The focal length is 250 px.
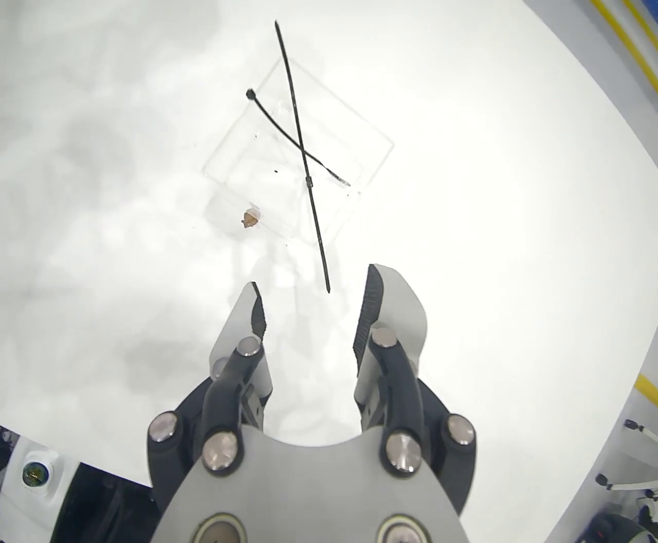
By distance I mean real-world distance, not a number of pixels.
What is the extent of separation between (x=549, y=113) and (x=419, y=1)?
0.605 ft

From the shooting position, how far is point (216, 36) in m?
0.184

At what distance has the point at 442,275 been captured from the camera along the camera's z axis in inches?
9.40

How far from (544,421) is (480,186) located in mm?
286

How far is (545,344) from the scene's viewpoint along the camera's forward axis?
0.269 metres

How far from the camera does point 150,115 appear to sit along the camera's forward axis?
18.0cm

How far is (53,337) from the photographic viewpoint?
17.6cm

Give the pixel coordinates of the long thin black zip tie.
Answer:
(294, 102)

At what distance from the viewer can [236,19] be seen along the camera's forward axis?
18.6 cm

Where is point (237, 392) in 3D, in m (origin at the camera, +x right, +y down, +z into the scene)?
(-0.024, 0.035, 0.069)

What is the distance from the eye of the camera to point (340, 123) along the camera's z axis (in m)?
0.209

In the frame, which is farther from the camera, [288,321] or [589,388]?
[589,388]

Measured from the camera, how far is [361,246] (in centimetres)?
22.1

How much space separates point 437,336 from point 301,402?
14.3cm

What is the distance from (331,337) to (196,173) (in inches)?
6.86

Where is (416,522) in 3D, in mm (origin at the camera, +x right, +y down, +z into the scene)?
(19, 50, 46)

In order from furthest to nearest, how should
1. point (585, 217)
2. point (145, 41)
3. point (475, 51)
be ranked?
point (585, 217), point (475, 51), point (145, 41)

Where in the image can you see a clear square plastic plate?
(361, 138)

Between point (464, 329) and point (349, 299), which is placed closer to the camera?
point (349, 299)

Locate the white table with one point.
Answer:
[489, 206]
